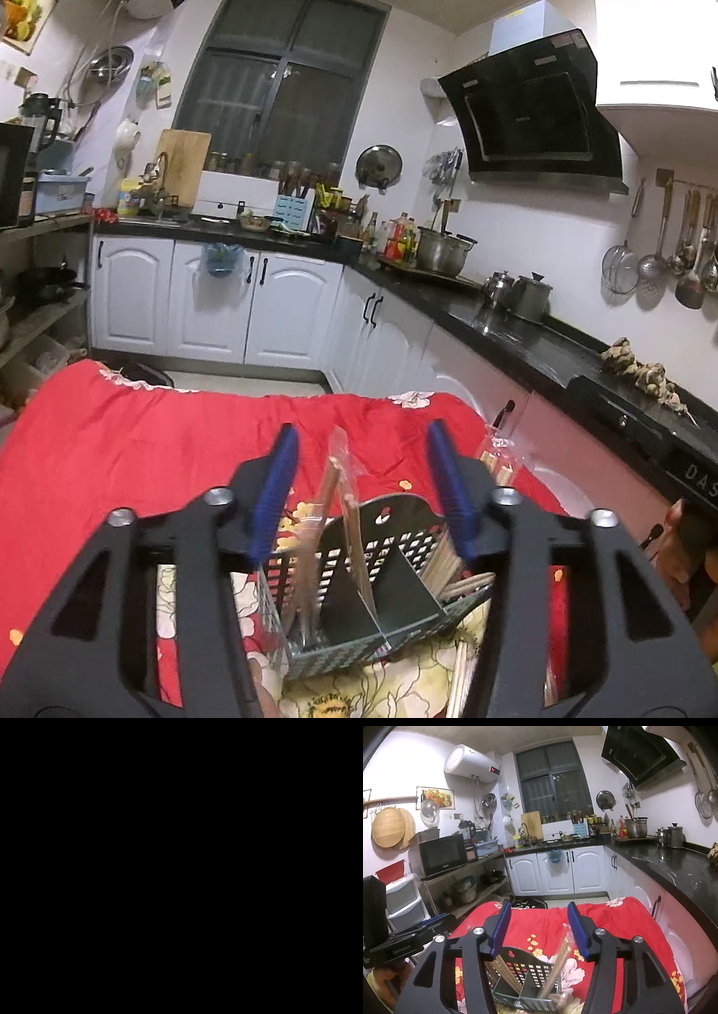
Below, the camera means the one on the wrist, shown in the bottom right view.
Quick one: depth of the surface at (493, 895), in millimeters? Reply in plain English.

In camera coordinates, the surface at (493, 895) has a depth of 1557 mm.

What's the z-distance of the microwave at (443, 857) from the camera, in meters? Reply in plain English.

The microwave at (443, 857) lies at roughly 0.845 m from the camera.

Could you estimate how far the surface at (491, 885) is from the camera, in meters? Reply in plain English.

The distance between the lens and the surface at (491, 885) is 1.587 m.

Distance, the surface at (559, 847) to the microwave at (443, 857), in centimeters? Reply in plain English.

As the crow flies, the surface at (559, 847) to the microwave at (443, 857) is 122.3 cm.

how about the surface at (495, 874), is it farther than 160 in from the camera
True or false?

False

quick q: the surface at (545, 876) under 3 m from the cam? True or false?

True

